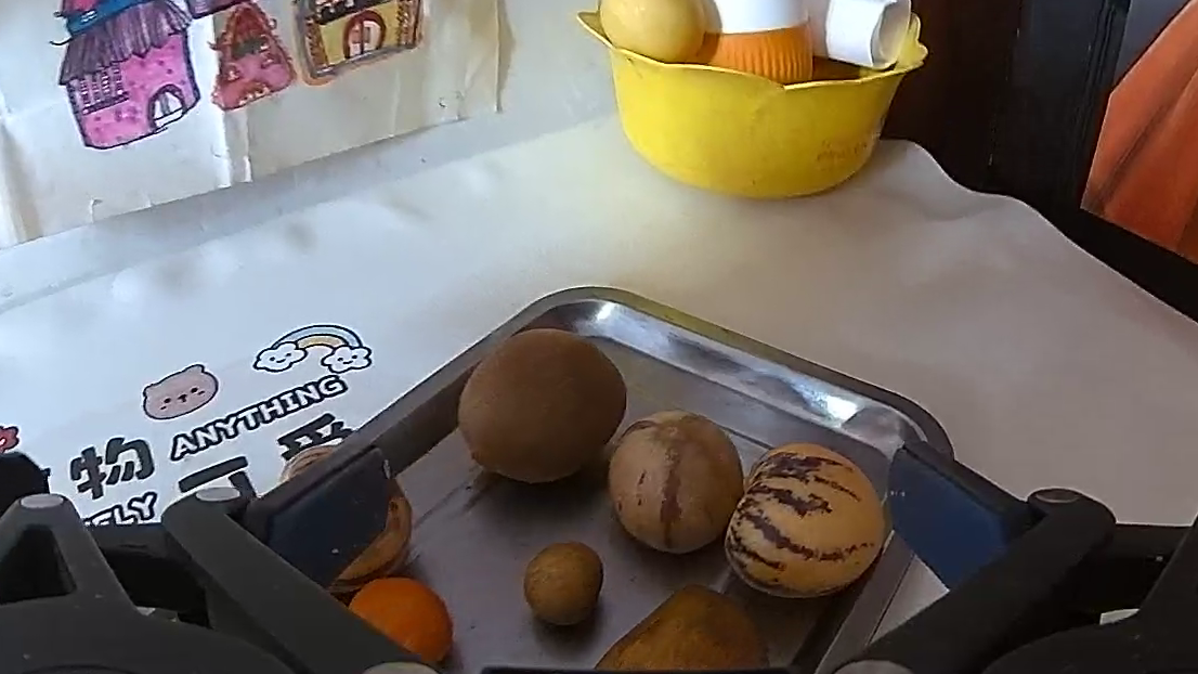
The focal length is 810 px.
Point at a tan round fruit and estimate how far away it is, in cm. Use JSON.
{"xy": [674, 479], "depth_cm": 27.0}
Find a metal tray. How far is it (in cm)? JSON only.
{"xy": [481, 528], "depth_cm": 29.1}
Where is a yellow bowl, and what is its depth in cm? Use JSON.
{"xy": [723, 131], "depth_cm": 45.2}
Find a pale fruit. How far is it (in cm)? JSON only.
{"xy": [650, 9], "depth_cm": 42.7}
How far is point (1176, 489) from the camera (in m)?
0.301
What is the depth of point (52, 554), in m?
0.067
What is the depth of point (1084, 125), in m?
0.670
